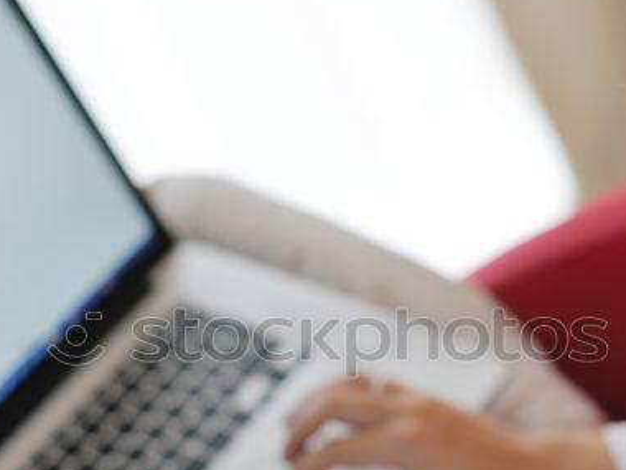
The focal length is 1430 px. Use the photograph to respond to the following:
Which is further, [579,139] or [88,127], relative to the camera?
[579,139]

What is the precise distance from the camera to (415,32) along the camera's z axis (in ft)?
6.39

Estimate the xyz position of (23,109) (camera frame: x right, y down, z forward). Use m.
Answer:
(-0.23, -0.10, 1.13)

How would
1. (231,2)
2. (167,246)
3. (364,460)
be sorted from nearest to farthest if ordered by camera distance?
(364,460)
(167,246)
(231,2)

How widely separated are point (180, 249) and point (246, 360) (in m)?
0.14

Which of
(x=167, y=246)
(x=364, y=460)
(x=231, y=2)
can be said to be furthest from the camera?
(x=231, y=2)

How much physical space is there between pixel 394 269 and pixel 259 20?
2.18ft

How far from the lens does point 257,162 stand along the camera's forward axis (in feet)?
6.23

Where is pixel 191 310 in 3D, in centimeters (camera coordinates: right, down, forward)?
(-10, 6, 122)

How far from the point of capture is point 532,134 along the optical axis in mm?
2045

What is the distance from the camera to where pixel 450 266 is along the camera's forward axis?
205 centimetres

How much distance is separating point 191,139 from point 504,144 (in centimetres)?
49

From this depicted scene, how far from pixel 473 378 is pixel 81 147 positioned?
37 cm

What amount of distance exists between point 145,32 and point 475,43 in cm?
49

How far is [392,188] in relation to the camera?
200cm

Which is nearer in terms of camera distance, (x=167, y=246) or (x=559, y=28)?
(x=167, y=246)

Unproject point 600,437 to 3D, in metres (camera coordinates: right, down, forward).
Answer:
(0.23, 0.16, 1.12)

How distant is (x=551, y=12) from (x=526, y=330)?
722mm

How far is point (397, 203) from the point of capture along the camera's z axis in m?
2.02

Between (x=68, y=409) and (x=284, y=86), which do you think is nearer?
(x=68, y=409)

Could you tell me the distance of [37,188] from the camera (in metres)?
1.14

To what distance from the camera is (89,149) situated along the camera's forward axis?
1178mm

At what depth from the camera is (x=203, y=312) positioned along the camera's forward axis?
1213mm
